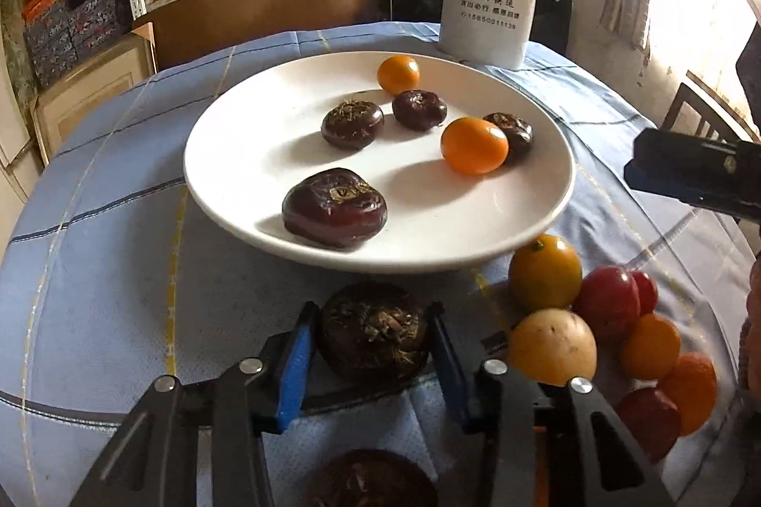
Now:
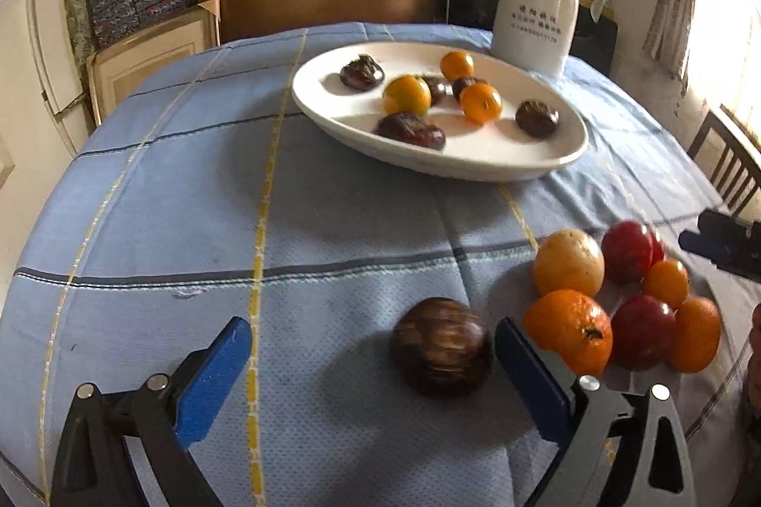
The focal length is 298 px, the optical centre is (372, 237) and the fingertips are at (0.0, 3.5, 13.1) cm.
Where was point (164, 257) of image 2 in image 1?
[88, 387]
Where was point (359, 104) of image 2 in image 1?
[277, 154]
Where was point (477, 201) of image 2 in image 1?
[433, 285]
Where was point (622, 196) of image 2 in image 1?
[612, 220]
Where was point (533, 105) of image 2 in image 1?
[498, 121]
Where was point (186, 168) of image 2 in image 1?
[98, 263]
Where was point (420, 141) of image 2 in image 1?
[347, 223]
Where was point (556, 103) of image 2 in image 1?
[526, 111]
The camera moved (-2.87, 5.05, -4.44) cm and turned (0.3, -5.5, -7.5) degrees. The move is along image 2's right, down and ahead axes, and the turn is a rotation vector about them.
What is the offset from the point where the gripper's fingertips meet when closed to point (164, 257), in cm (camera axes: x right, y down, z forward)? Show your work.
In image 1: (88, 387)
Lens distortion: too large to triangulate
Estimated depth: about 14.6 cm
Right of the camera: about -12.4 cm
Down from the camera: about 1.2 cm
Offset = (right, down, depth) - fingertips = (-12.4, 1.2, 14.6) - (0.0, 3.5, 13.1) = (-12.4, -2.3, 1.5) cm
If I closed now, would that point be between the fingertips? no
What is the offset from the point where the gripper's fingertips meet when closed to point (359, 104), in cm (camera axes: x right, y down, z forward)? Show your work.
In image 1: (277, 154)
Lens distortion: too large to triangulate
Estimated depth: about 24.0 cm
Right of the camera: about -1.1 cm
Down from the camera: about -11.6 cm
Offset = (right, down, depth) - fingertips = (-1.1, -11.6, 24.0) - (0.0, 3.5, 13.1) = (-1.1, -15.1, 10.9) cm
If I closed now, would that point be between the fingertips? no
